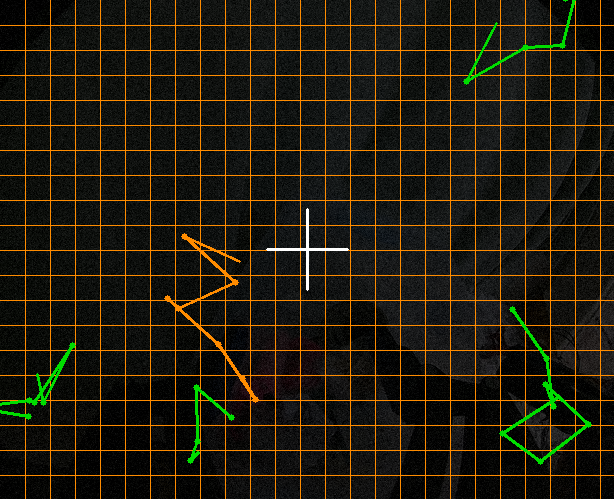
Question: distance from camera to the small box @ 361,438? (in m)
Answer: From the viewpoint of this photo, the small box @ 361,438 is 0.184 m away.

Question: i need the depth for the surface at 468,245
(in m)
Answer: The surface at 468,245 appears at a camera distance of 0.411 m.

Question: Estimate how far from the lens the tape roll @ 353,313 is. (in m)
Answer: From where the picture was taken, the tape roll @ 353,313 is about 0.308 m away.

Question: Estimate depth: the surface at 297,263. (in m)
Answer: The surface at 297,263 appears at a camera distance of 0.424 m.

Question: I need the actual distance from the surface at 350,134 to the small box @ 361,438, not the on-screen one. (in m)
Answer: In the real scene, the surface at 350,134 and the small box @ 361,438 are separated by 0.397 m, point to point.

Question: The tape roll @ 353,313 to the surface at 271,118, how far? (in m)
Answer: The 3D distance between the tape roll @ 353,313 and the surface at 271,118 comes to 0.287 m.

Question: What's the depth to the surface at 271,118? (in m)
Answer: The surface at 271,118 appears at a camera distance of 0.273 m.

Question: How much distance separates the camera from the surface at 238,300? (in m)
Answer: The surface at 238,300 sits 0.160 m from the camera.

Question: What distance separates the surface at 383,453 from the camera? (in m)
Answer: The range from the camera to the surface at 383,453 is 0.166 m.

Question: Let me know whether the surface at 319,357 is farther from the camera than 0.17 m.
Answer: yes

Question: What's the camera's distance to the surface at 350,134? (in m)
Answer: In camera coordinates, the surface at 350,134 has a depth of 0.321 m.

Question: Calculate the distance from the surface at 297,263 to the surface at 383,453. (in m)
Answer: The direct distance between the surface at 297,263 and the surface at 383,453 works out to 0.331 m.

